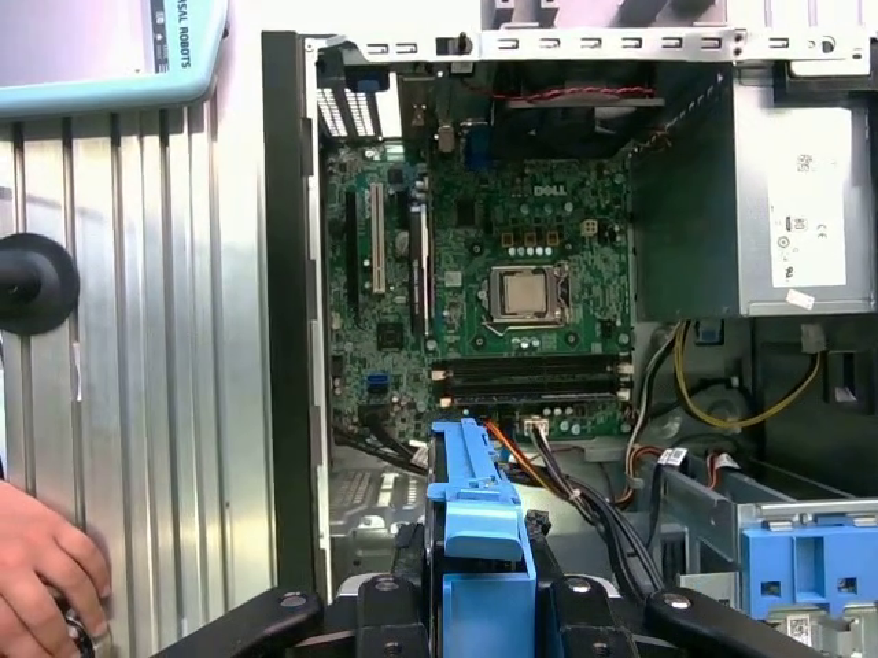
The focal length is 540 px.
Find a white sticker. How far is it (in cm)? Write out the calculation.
Position in the image: (805, 188)
Edge pixels: (807, 128), (807, 285)
Size in pixels = 285 - 128 = 157 px
True size ≈ 8.9 cm
Distance from the camera = focal length · true size / size in pixels = 540 · 8.9 / 157 = 30.6 cm
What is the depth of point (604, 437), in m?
0.448
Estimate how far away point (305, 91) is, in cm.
28.3
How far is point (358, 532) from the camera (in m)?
0.294
